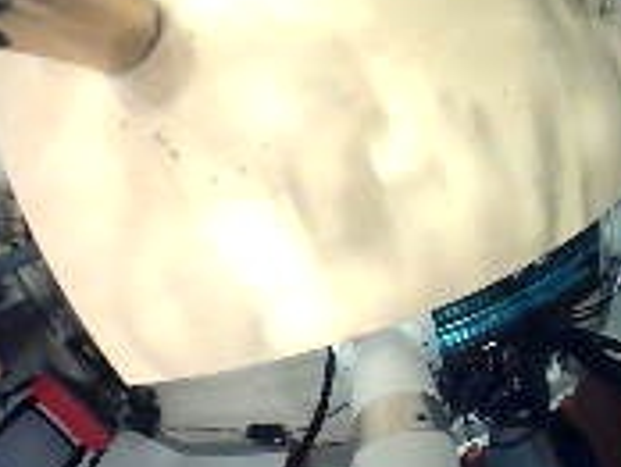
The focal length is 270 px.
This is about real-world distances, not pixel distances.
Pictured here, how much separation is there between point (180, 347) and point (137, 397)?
146.9 centimetres

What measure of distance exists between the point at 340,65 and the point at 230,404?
1518 millimetres

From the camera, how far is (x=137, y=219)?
267 millimetres

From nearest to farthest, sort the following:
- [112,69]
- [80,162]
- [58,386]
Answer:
[112,69], [80,162], [58,386]

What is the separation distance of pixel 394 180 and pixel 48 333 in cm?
186.2

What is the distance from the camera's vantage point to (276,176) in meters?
0.26

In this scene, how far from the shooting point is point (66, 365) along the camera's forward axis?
100.3 cm

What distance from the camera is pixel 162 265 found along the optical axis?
0.924 feet

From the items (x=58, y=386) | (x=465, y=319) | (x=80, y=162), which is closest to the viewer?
(x=80, y=162)

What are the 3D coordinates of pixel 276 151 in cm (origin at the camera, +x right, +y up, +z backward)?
(-3.0, 7.9, -25.0)

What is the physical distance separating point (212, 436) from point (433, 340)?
5.360ft

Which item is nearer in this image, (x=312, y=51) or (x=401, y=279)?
(x=312, y=51)

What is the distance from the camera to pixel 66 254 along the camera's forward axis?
0.28 metres

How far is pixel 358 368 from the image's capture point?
0.29 meters

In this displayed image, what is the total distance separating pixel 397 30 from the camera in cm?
21.9

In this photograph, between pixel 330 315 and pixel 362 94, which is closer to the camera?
pixel 362 94

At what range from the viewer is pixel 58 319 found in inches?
41.21

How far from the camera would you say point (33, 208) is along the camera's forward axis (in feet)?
0.86

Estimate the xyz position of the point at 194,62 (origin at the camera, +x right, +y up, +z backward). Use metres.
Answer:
(-0.106, 0.177, -0.225)

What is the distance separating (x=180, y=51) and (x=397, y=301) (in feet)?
1.14

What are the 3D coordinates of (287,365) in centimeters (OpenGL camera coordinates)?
(-8.2, -60.0, -113.9)

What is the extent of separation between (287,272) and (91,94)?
0.32 meters
